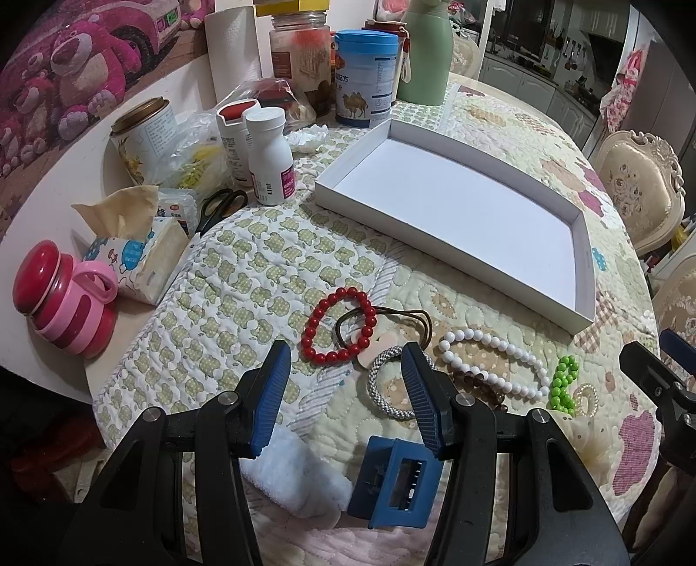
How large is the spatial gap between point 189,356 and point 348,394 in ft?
0.467

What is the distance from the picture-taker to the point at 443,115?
1.497 ft

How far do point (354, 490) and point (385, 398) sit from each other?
0.076 m

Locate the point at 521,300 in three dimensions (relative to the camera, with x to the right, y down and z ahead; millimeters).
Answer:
(177, 16, 225)

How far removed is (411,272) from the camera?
25.2cm

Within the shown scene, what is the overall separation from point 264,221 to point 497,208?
11.38 inches

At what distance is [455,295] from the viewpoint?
9.42 inches

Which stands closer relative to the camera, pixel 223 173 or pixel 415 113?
pixel 223 173

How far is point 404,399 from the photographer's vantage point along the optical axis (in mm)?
193

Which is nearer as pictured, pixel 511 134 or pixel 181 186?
pixel 181 186

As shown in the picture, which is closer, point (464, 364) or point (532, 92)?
point (464, 364)

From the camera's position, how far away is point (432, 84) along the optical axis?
1.448 feet

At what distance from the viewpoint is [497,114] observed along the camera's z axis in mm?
510

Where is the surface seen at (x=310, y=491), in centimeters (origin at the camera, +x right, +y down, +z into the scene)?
(-2.0, 12.7, 12.8)

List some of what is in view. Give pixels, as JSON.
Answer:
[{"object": "red bead bracelet", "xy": [339, 327]}]

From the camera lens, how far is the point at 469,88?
620 mm

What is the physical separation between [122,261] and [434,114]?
0.587 metres

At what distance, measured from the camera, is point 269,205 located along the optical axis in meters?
0.294
